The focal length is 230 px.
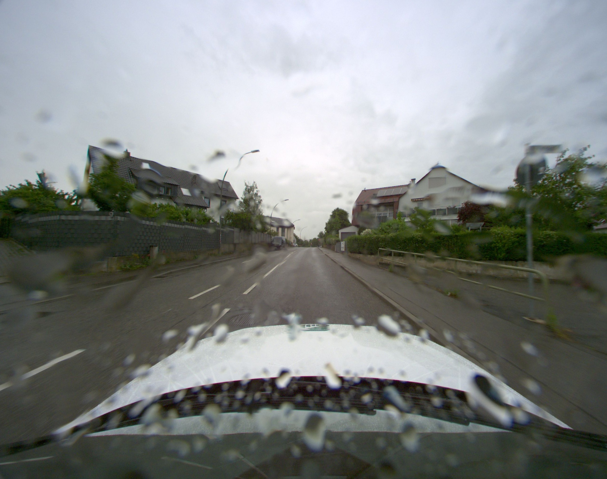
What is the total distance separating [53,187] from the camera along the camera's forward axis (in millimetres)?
23300

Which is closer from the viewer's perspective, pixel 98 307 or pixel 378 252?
pixel 98 307

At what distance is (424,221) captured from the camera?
950 inches

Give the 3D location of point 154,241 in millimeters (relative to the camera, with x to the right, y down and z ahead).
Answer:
(-8655, 188, 12822)

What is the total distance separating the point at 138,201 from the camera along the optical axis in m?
13.6

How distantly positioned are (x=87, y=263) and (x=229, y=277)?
21.1 feet

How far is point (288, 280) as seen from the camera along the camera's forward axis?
889 cm

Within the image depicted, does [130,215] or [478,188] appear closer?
[130,215]

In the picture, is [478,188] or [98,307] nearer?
[98,307]

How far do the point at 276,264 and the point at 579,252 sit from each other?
15.1m

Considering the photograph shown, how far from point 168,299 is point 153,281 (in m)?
3.89

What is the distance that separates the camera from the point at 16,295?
21.0ft

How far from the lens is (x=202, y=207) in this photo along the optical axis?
27.5 meters

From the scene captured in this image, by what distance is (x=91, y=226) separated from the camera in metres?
10.2

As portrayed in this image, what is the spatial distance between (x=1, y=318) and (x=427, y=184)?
112 ft

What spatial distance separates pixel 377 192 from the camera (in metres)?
38.1

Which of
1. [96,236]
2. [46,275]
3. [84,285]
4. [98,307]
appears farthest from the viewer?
[96,236]

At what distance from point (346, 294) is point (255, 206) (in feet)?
153

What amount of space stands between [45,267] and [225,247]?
44.7 feet

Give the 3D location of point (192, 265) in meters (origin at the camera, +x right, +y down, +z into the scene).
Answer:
(-7.07, 1.69, 13.99)

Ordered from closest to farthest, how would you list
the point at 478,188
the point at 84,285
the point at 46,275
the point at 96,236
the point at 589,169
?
1. the point at 84,285
2. the point at 46,275
3. the point at 96,236
4. the point at 589,169
5. the point at 478,188

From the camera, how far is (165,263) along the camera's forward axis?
13396mm

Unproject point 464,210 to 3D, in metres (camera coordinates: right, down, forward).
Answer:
(15.07, -2.66, 21.85)
